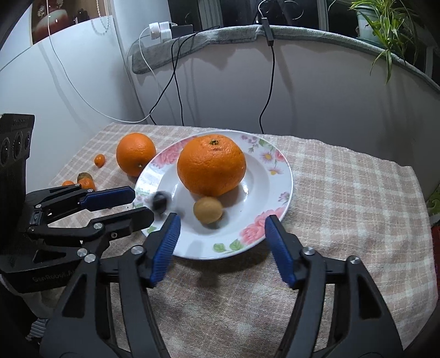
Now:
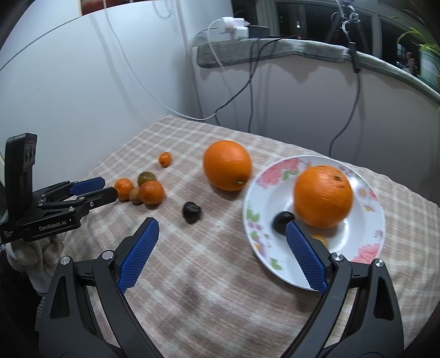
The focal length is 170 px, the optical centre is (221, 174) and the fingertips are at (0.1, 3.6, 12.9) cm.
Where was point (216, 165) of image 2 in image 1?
[123, 155]
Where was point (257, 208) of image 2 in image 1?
[149, 185]
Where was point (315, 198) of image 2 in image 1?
[187, 165]
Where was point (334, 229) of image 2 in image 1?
[234, 197]
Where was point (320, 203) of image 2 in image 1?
[193, 169]
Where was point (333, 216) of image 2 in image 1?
[220, 181]
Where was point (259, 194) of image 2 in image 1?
[153, 173]
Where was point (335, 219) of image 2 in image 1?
[224, 185]
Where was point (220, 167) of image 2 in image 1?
[125, 156]
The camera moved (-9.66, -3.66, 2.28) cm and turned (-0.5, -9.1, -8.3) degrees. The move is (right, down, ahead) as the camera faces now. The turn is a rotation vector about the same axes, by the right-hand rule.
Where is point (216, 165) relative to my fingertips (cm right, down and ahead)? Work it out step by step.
In image 1: (123, 155)
Lens distortion: too large to triangulate
Depth by eye ≈ 21.2 cm
Right of the camera = (x - centre x) × depth / focal length = (216 - 221) × 21.2 / 170 = -0.6 cm
Down from the camera = (y - centre y) × depth / focal length = (165 - 174) × 21.2 / 170 = -1.1 cm
From the fingertips = (right, down, depth) - fingertips = (-0.6, -1.1, 21.2) - (0.1, 3.6, 12.9) = (-0.7, -4.7, 8.3) cm
Would closing now pinch that exact spot? no
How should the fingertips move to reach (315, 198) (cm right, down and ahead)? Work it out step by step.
In image 1: (187, 165)
Lens distortion: too large to triangulate
Depth by eye ≈ 14.6 cm
Right of the camera ≈ 9.2 cm
Down from the camera ≈ 2.4 cm
From the fingertips = (right, down, depth) - fingertips = (9.2, 2.4, 14.6) - (0.1, 3.6, 12.9) = (9.1, -1.2, 1.7) cm
Would closing now pinch that exact spot? no
